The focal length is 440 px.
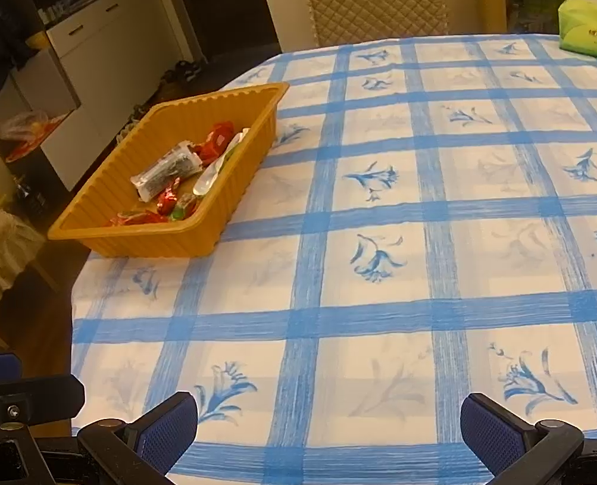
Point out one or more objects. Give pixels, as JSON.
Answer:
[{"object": "white packet", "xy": [211, 178]}, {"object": "orange ribbed basket", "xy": [247, 159]}, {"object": "dark clear-wrapped bar", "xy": [167, 168]}]

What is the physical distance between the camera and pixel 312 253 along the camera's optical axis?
404mm

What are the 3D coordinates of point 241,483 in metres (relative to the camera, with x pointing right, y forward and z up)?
(-0.040, 0.265, -0.160)

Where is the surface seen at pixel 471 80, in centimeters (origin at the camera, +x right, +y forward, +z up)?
(24.4, 57.9, 24.0)

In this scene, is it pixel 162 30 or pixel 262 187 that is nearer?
pixel 262 187

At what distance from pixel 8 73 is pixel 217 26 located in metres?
1.709

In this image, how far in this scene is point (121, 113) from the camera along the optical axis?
254.7cm

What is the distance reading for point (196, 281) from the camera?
41.7 cm

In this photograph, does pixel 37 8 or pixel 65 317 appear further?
pixel 37 8

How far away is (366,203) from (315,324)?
5.69 inches

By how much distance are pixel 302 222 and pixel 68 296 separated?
1607mm

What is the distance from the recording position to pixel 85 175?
2331 mm

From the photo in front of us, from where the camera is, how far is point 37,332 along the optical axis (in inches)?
62.68

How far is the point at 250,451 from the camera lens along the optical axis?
28.1 cm

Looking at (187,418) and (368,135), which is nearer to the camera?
(187,418)

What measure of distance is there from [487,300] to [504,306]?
0.014 metres

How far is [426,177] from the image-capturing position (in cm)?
44.1

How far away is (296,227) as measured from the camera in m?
0.435
